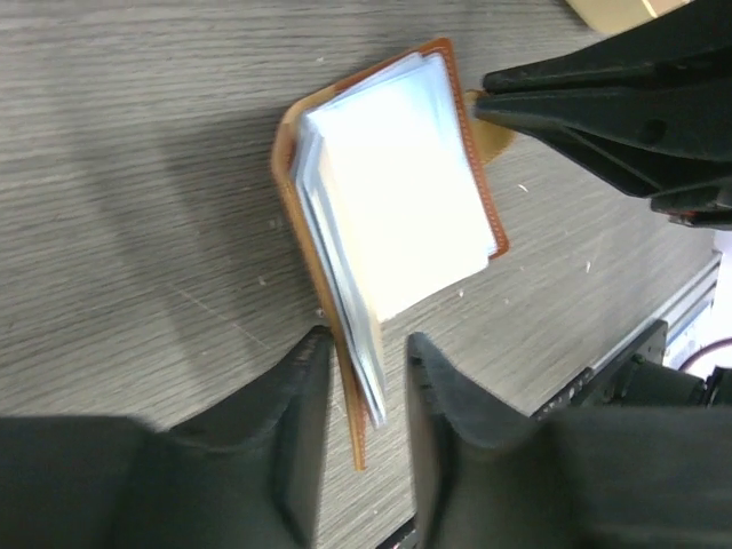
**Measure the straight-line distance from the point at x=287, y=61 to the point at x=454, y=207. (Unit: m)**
0.10 m

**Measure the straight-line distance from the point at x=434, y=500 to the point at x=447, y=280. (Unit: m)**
0.16 m

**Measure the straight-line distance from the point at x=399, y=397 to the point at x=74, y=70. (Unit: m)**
0.20 m

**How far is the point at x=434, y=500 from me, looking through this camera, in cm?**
8 cm

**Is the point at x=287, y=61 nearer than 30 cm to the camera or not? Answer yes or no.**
yes

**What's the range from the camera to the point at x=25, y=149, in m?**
0.13 m

